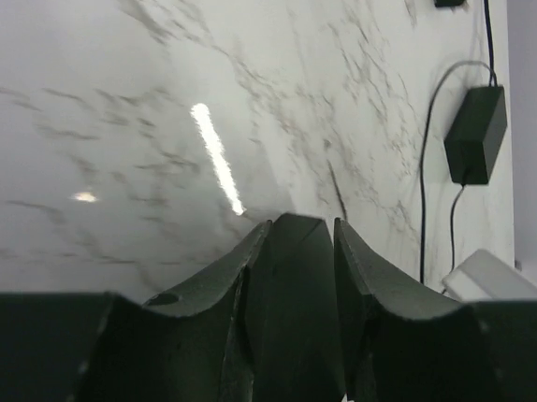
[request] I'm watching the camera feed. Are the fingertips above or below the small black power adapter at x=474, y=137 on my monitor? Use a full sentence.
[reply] In the photo, the fingertips are below the small black power adapter at x=474, y=137.
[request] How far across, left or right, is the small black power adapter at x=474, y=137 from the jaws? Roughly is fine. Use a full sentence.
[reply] The side-to-side move that centers the gripper on the small black power adapter at x=474, y=137 is 7 in right.
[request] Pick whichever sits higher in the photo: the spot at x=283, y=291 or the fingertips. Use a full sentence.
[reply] In the photo, the fingertips appear higher than the spot at x=283, y=291.
